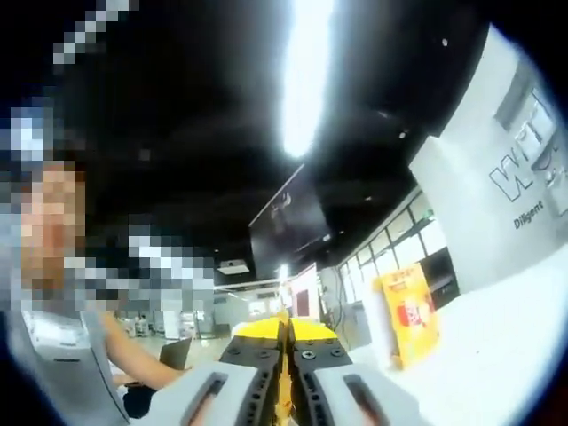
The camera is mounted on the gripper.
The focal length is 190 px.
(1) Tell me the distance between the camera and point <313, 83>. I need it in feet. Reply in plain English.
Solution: The camera is separated from point <313, 83> by 4.0 ft.
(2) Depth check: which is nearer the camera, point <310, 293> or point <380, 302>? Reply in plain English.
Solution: Of point <310, 293> and point <380, 302>, the shallower in depth is point <380, 302>.
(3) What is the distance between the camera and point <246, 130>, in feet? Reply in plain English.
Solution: Point <246, 130> has a depth from the camera of 5.9 ft.
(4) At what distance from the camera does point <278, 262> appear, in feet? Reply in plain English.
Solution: The image puts point <278, 262> at a depth of 2.8 ft.
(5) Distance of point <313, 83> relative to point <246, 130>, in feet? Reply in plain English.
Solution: From point <246, 130> to point <313, 83> it is 2.9 ft.
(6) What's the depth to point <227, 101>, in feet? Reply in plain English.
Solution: Point <227, 101> sits 4.8 ft from the camera.
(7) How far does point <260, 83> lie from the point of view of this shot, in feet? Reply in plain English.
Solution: Point <260, 83> has a depth from the camera of 4.5 ft.
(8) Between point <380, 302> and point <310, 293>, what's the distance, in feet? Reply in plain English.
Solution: Taking depth into account, point <380, 302> and point <310, 293> are 1.3 ft apart.
